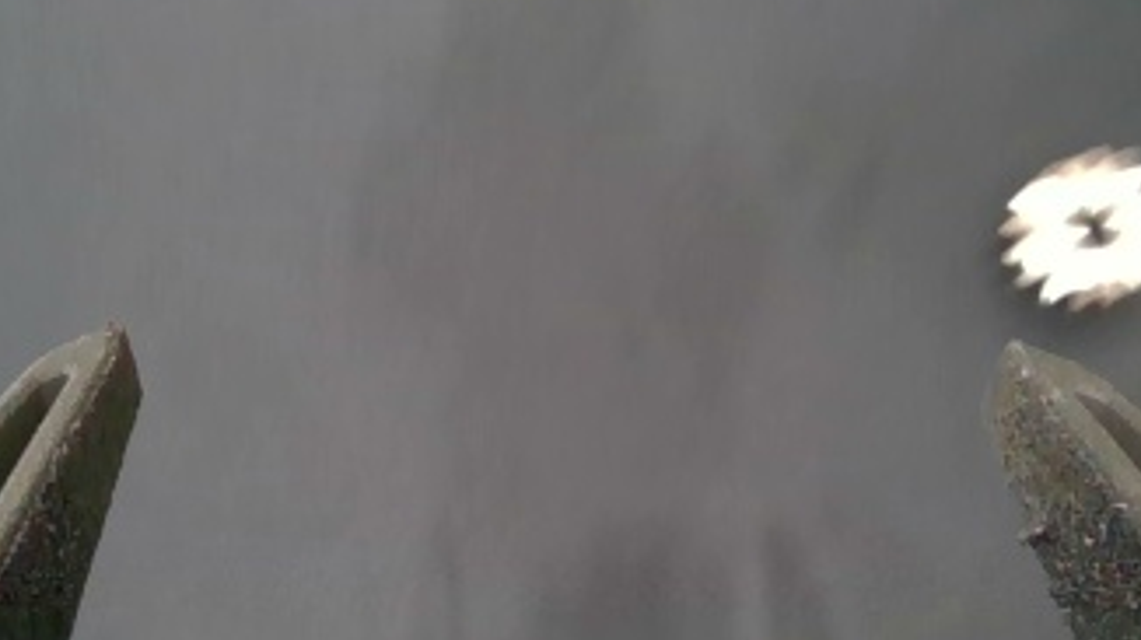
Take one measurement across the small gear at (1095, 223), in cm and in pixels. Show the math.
Physical span ≈ 4.1 cm
Edges: (1064, 161), (1130, 292)
Span in the image = √((1130 − 1064)² + (292 − 161)²) = 147 px
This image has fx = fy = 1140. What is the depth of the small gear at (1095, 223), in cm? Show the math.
Depth = focal length × physical span / span in the image = 1140 × 4.1 / 147 = 31.8 cm
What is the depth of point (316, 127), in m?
0.38
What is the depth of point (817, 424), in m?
0.35
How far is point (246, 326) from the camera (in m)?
0.38
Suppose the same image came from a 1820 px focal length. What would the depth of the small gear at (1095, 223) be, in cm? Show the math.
Depth = focal length × physical span / span in the image = 1820 × 4.1 / 147 = 50.8 cm
